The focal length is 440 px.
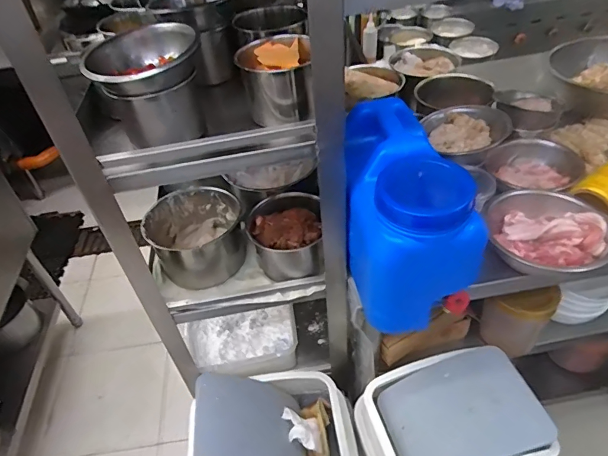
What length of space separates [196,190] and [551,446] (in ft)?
2.62

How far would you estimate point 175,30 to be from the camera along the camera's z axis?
1.939 ft

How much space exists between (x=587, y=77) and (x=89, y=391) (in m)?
1.84

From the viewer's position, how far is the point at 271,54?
0.61m

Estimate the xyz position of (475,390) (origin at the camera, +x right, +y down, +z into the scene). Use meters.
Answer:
(0.326, 0.310, 0.843)

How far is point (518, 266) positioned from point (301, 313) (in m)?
0.57

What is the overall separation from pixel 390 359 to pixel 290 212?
388 mm

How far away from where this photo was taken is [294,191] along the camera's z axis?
839 millimetres

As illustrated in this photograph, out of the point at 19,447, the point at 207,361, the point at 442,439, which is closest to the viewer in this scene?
the point at 442,439

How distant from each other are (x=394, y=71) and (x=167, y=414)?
1.34 meters

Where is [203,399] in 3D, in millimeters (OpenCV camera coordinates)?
(-190, 324, 815)

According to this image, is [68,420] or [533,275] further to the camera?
[68,420]

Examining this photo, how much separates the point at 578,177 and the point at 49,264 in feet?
7.67

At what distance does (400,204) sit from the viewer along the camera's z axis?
1.859 feet

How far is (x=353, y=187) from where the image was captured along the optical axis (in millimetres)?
648

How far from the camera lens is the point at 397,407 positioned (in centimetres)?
87.3

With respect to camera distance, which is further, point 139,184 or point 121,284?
point 121,284

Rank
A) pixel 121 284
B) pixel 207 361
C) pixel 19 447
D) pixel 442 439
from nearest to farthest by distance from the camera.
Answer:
pixel 442 439, pixel 207 361, pixel 19 447, pixel 121 284

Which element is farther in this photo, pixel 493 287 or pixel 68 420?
pixel 68 420

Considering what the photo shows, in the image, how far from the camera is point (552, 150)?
90.1 cm

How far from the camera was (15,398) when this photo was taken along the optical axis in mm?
1452

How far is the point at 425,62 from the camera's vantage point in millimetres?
1174

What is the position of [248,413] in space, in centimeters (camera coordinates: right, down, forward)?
(-11.0, 36.7, 85.5)
